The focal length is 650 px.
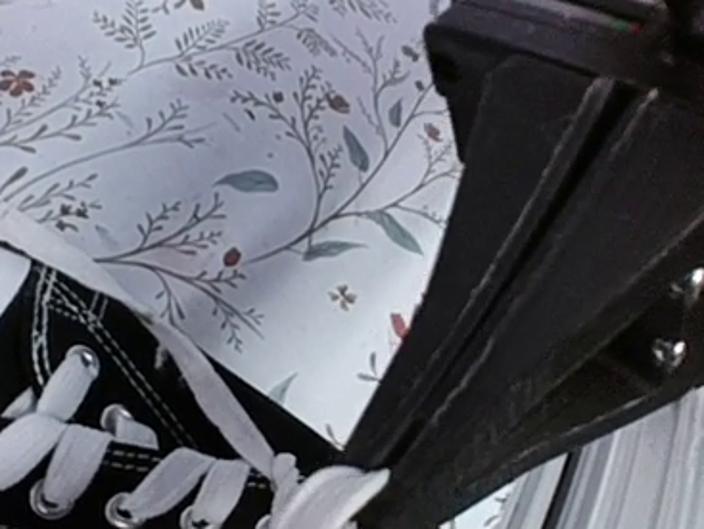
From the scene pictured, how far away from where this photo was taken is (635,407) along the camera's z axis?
11.6cm

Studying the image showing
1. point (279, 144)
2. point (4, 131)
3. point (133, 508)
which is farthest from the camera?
point (279, 144)

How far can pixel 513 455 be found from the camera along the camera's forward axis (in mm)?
105

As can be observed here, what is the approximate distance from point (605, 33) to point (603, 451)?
23.1 cm

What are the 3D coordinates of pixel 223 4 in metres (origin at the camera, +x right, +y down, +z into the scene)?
(-0.058, -0.121, 0.283)

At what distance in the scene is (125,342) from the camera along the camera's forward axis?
155mm

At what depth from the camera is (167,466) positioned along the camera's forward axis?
13.1 centimetres

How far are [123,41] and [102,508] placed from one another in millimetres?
186

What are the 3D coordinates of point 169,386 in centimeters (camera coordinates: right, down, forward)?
(-4.6, 3.1, 15.9)

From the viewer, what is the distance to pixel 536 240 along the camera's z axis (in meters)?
0.09

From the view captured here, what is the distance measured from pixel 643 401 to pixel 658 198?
48 mm

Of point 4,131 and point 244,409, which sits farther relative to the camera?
point 4,131

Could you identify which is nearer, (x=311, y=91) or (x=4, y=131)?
(x=4, y=131)

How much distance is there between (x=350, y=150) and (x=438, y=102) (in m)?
0.08

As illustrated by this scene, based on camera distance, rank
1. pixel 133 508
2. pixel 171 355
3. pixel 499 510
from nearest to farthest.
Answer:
pixel 133 508 → pixel 171 355 → pixel 499 510

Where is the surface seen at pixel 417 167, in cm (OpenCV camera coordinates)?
(3.1, -4.5, 30.2)

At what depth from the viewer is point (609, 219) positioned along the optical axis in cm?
8.9

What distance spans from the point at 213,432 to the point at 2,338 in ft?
0.19

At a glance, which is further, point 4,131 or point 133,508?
point 4,131

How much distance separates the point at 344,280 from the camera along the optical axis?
0.803ft

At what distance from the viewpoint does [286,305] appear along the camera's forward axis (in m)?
0.23

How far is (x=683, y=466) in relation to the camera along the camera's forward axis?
0.32 meters

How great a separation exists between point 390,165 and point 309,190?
5.1 cm
